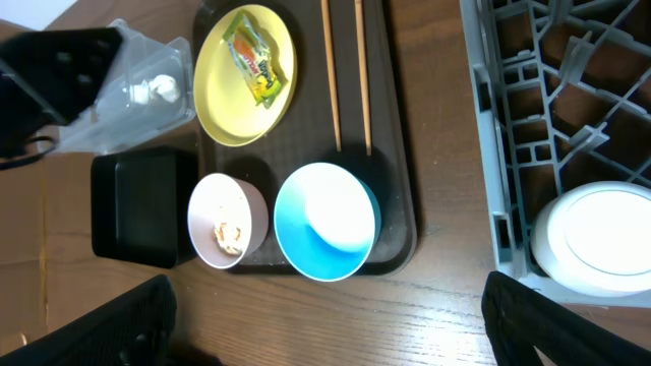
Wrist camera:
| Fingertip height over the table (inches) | 10 |
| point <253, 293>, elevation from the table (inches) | 0 |
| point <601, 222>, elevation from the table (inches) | 4 |
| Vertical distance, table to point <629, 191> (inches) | 4 |
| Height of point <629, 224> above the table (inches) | 4 |
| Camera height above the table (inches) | 13 |
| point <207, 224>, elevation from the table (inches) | 1 |
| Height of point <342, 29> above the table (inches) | 0 |
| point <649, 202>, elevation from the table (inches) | 4 |
